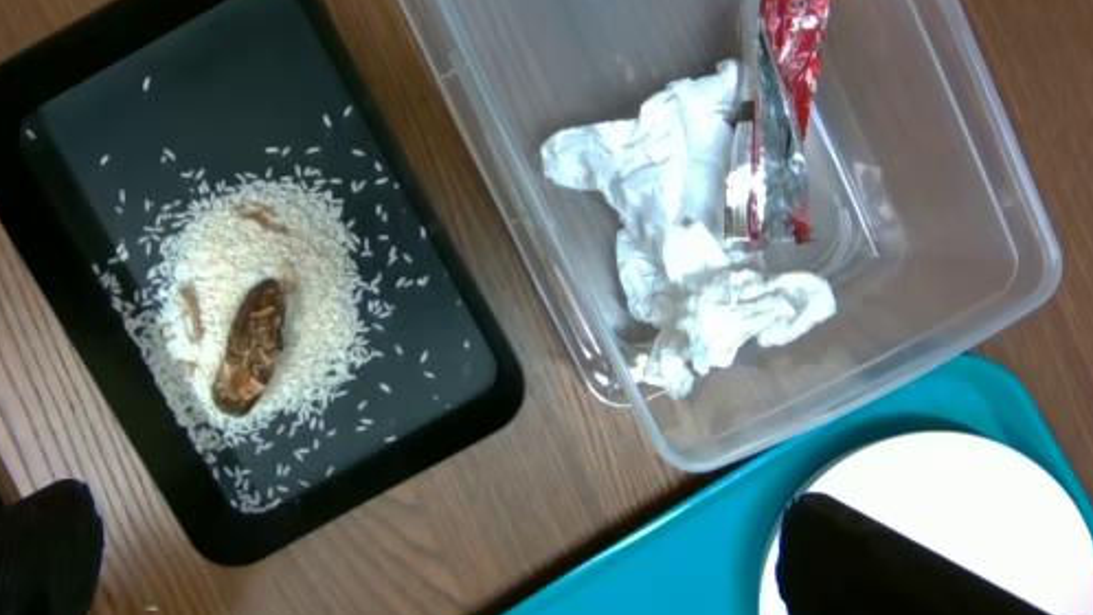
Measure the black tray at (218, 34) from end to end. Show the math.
Actual span ≈ 28.1 cm
Opposite edges: (104, 11), (372, 495)
Span in pixels = sqrt((372 - 104)^2 + (495 - 11)^2) = 553 px
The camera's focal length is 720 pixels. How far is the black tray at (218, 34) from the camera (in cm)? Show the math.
Distance from the camera = focal length * actual span / span in pixels = 720 * 28.1 / 553 = 36.6 cm
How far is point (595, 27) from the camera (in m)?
0.377
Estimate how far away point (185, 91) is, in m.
0.370
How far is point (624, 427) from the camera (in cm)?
39.6
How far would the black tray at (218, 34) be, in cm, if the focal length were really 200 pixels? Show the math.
Distance from the camera = focal length * actual span / span in pixels = 200 * 28.1 / 553 = 10.2 cm
